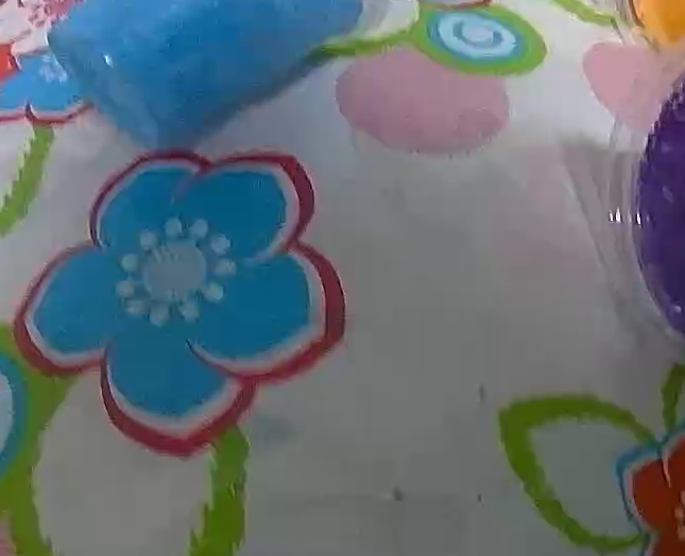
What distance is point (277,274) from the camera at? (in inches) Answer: 6.5 inches.
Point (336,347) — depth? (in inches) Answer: 6.0 inches.
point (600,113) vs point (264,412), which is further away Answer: Point (600,113).
